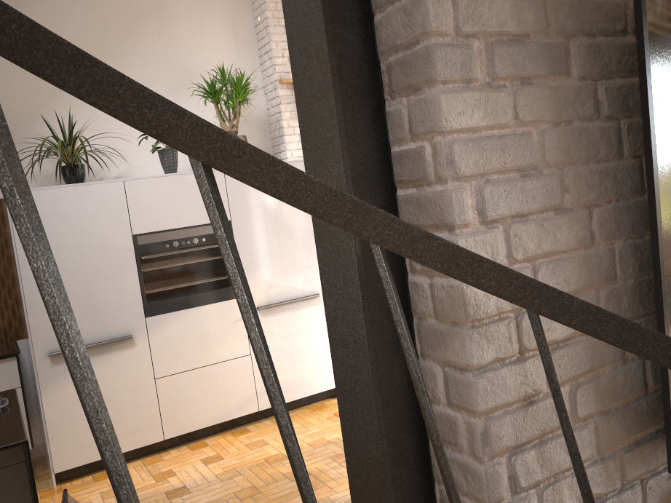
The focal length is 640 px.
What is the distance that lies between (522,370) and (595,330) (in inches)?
5.9

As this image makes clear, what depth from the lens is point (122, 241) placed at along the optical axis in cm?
453

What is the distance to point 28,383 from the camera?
16.3 ft

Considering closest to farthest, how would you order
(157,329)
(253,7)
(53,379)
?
(53,379), (157,329), (253,7)

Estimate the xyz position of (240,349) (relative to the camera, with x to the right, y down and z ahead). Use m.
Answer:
(-0.73, 0.75, 4.97)

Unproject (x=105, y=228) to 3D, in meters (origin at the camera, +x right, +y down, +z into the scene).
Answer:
(-1.59, -0.16, 4.48)

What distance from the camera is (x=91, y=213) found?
14.5 feet

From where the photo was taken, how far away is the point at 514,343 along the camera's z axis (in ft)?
3.32

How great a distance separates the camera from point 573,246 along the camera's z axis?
3.53 ft

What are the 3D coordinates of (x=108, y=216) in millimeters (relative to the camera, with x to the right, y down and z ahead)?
(-1581, -244, 4481)

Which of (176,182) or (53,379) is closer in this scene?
(53,379)

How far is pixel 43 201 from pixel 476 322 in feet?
13.0

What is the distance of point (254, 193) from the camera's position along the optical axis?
16.4 feet

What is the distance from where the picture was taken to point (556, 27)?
105 cm

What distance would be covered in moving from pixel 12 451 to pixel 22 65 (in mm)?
2699

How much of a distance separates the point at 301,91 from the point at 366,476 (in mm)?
647

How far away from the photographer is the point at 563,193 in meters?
1.06

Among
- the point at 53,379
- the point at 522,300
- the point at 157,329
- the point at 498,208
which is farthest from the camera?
the point at 157,329

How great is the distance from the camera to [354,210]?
0.80 metres

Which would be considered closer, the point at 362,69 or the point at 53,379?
the point at 362,69

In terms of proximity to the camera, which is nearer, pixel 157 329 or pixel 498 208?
pixel 498 208

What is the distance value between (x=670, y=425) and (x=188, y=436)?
426 centimetres

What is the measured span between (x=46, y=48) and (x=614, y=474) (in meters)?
1.09
